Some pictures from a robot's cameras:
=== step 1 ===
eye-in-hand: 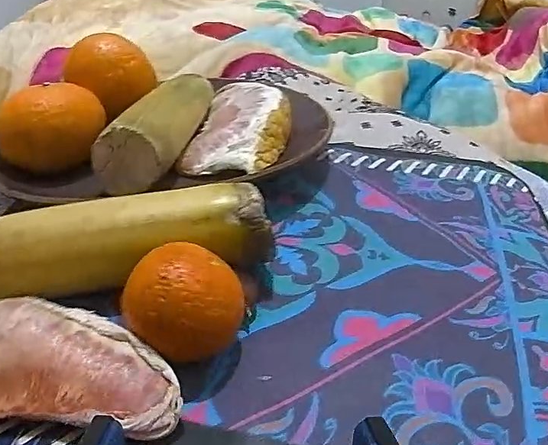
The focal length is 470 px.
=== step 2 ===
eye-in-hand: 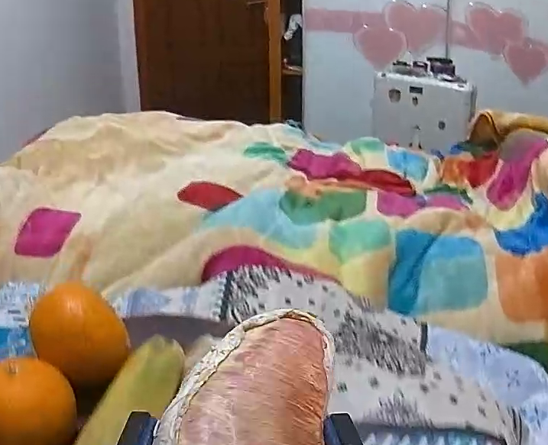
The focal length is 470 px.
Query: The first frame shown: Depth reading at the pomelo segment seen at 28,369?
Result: 11.5 centimetres
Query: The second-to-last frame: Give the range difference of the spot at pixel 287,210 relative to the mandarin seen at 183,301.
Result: 9.2 centimetres
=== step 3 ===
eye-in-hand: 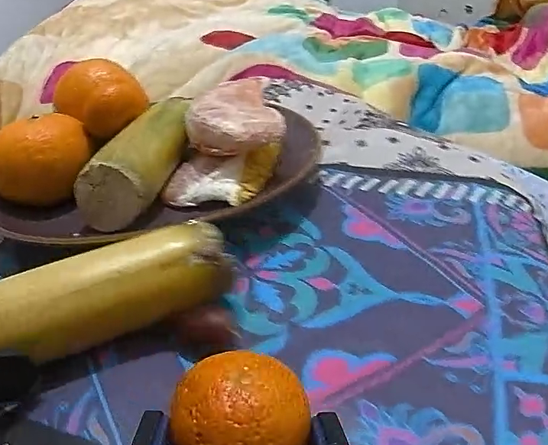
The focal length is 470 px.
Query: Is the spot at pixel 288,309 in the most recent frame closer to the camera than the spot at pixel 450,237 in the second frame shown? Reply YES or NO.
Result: YES
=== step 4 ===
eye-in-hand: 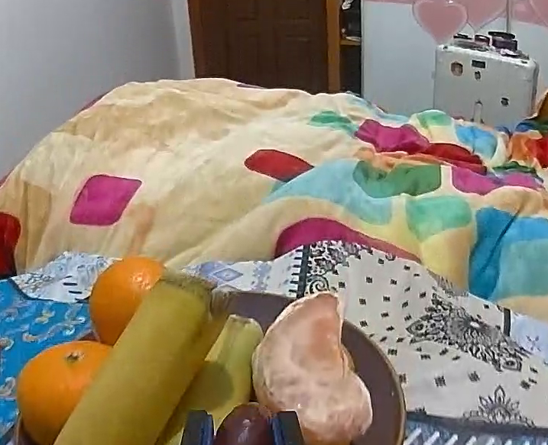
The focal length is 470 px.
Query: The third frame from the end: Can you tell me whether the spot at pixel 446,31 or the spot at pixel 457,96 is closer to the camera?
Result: the spot at pixel 457,96
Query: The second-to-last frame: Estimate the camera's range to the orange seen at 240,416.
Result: 9.9 centimetres
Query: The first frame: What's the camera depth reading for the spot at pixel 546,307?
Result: 16.6 centimetres
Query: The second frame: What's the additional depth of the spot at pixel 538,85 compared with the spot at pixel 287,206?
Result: 111.6 centimetres
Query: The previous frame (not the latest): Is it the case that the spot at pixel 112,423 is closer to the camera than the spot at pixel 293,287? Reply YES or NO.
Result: YES
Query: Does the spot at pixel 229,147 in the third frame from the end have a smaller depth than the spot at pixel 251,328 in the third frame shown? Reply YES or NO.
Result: NO
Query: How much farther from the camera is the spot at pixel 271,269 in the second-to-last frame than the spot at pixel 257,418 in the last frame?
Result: 8.8 centimetres
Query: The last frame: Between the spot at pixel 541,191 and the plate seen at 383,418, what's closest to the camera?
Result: the plate seen at 383,418
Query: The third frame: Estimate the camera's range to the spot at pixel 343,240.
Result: 21.4 centimetres
